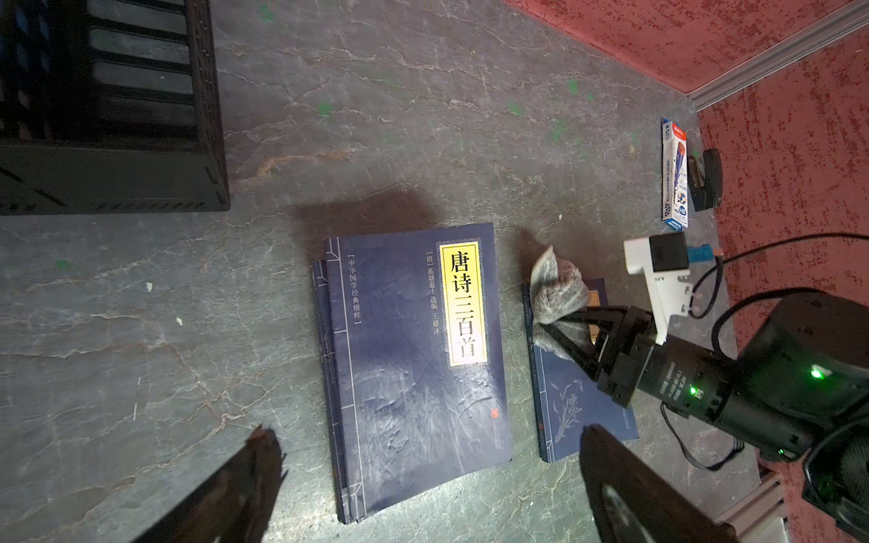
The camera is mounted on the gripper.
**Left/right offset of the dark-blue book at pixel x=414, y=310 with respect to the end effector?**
left 1.3 centimetres

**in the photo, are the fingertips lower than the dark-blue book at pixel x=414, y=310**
yes

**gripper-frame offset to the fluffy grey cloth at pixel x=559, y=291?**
right 13.4 centimetres, down 7.4 centimetres and forward 21.1 centimetres

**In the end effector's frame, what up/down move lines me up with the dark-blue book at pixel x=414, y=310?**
down 4.6 centimetres

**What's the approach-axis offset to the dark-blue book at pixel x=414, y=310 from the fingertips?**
about 13.6 centimetres

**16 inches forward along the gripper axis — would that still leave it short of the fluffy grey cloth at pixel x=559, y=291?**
no

